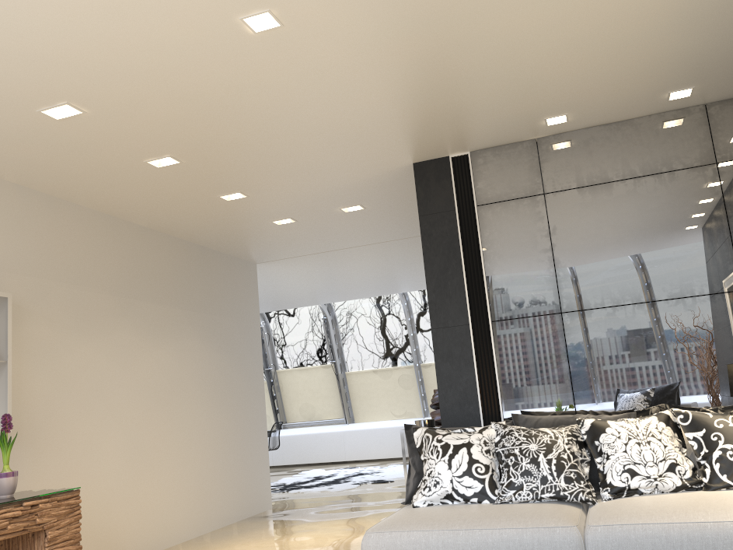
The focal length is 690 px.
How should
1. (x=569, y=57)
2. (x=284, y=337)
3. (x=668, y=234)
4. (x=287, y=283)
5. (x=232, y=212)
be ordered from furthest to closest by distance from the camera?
(x=284, y=337), (x=287, y=283), (x=232, y=212), (x=668, y=234), (x=569, y=57)

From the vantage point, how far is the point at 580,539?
3354mm

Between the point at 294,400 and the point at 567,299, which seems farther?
the point at 294,400

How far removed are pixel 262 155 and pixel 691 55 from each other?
9.27 ft

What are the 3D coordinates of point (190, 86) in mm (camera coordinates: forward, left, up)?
(3822, 980, 1045)

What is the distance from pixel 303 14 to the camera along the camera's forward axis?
3230 millimetres

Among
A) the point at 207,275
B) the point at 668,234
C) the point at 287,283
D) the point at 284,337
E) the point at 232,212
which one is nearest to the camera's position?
the point at 668,234

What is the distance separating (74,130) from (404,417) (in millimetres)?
10174

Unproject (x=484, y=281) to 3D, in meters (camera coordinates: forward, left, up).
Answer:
(5.09, -0.87, -0.05)

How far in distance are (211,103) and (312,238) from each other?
3.51 metres

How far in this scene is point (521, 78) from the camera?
13.5ft

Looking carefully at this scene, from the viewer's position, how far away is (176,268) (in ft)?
22.4

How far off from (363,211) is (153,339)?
2294 mm

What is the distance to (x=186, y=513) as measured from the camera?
21.0ft

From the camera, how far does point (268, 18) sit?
127 inches

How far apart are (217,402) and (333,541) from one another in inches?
84.4

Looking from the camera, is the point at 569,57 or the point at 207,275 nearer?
the point at 569,57

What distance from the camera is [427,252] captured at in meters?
5.26

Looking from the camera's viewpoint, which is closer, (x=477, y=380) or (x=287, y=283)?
(x=477, y=380)

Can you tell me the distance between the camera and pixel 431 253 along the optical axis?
525cm

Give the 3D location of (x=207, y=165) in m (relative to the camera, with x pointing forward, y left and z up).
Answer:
(5.04, 1.17, 0.80)

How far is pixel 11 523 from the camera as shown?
3661 mm

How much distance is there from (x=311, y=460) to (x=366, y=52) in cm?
1087
